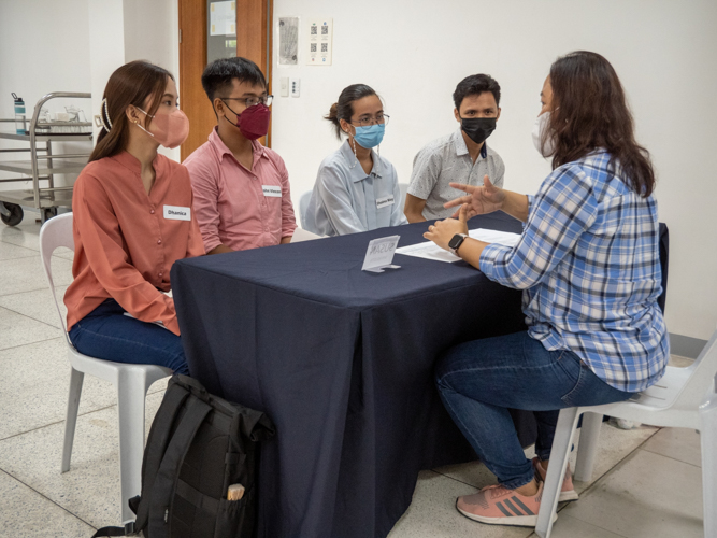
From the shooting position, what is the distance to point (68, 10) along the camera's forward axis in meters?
6.02

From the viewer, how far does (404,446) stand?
1604 millimetres

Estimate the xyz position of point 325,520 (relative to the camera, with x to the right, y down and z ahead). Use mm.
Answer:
(-71, 535, 1338)

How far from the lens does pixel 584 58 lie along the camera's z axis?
145cm

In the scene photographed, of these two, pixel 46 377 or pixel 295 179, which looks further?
pixel 295 179

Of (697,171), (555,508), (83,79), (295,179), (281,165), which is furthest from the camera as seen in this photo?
(83,79)

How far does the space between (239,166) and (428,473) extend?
1267mm

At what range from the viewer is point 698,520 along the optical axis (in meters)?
1.80

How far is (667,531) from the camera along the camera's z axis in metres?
1.74

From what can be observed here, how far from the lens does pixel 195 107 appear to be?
5.33 metres

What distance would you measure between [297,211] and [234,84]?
8.89ft

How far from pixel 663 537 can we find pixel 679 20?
246 centimetres

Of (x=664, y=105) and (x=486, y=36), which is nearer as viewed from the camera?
(x=664, y=105)

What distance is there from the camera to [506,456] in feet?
5.33

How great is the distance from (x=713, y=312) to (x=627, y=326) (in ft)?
6.85

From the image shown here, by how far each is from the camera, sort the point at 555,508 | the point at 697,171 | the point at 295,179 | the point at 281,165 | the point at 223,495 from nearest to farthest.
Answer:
the point at 223,495 → the point at 555,508 → the point at 281,165 → the point at 697,171 → the point at 295,179

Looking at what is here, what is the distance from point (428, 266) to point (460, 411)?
1.24 feet

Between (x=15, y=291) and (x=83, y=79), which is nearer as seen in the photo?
(x=15, y=291)

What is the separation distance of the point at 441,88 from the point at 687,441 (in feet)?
8.40

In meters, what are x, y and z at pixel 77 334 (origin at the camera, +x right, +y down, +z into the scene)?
(-0.75, 0.17, 1.68)

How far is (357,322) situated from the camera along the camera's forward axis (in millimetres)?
1219

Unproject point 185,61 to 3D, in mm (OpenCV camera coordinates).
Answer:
(-1452, -1737, 5270)

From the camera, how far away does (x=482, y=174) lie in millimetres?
2777
